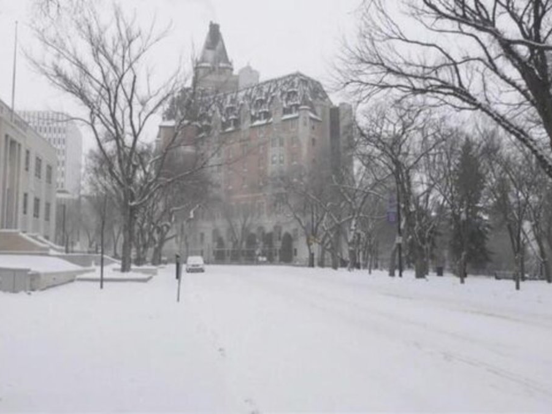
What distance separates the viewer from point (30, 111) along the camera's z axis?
77.4 metres

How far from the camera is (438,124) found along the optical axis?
136 ft

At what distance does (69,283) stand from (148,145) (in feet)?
76.0

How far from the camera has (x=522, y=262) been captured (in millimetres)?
61859

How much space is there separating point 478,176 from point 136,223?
30.2 metres

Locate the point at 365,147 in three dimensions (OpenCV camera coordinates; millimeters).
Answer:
(6447, -4307, 48652)

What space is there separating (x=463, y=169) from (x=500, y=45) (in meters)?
20.3

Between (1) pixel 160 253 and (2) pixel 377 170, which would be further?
(1) pixel 160 253

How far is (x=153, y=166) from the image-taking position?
5134 cm

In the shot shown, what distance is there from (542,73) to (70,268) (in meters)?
22.9

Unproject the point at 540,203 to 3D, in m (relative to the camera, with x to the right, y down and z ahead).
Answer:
(19.36, -0.27, 49.88)

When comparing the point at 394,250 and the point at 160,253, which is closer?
the point at 394,250

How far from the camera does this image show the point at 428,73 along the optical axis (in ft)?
83.4

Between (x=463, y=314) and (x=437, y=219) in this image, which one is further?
(x=437, y=219)

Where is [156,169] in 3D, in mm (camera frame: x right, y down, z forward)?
(-8901, -2793, 49517)

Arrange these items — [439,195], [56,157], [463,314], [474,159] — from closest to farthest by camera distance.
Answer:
[463,314] → [474,159] → [439,195] → [56,157]

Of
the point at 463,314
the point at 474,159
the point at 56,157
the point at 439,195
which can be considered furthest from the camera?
the point at 56,157

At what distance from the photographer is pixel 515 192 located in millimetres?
50436

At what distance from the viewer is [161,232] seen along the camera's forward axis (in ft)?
217

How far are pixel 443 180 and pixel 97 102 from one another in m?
24.8

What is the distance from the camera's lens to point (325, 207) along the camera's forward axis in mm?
62807

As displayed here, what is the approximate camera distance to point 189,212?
231 ft

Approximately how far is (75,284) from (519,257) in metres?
30.6
